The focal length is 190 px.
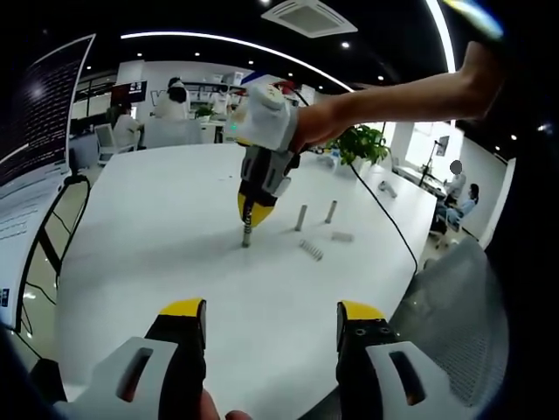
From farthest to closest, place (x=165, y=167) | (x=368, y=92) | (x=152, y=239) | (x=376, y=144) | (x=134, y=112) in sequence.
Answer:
(x=134, y=112) → (x=376, y=144) → (x=165, y=167) → (x=152, y=239) → (x=368, y=92)

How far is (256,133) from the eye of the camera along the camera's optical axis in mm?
190

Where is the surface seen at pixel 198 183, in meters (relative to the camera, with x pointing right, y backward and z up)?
(-0.232, -0.523, 0.107)

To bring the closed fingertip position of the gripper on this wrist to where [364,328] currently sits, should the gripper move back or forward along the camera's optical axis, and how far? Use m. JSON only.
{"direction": "back", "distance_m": 0.043}

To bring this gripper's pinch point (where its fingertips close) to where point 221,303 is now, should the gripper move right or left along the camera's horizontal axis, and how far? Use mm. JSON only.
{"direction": "left", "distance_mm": 74}

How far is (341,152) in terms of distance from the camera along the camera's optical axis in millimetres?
859

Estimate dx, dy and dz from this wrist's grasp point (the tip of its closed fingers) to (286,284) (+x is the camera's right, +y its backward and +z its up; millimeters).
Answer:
(15, -152, -42)

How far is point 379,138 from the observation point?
0.76m

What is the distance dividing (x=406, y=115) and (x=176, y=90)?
2.53 m

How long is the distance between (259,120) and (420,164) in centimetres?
593.6

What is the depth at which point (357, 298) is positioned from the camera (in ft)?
0.85

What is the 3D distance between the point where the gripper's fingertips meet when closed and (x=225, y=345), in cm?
11.8

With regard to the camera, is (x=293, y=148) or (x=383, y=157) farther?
(x=383, y=157)

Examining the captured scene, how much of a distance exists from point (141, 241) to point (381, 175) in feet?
5.17

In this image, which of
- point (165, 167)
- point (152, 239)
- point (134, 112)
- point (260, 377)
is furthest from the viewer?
point (134, 112)

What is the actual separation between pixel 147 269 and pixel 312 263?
0.914 ft

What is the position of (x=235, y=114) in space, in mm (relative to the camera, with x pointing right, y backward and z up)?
(-46, -190, 123)

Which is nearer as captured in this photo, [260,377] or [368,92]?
[260,377]

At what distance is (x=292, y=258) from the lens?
12.65 inches

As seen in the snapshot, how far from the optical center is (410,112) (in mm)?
184

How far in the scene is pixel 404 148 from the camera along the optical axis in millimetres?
4286

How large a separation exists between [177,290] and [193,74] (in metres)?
6.16

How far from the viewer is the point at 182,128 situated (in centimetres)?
106.1

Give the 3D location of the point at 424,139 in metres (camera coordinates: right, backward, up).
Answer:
(4.407, -3.736, 2.327)

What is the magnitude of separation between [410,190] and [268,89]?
4.858ft

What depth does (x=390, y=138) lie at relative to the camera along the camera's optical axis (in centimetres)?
459.3

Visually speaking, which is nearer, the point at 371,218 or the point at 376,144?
the point at 371,218
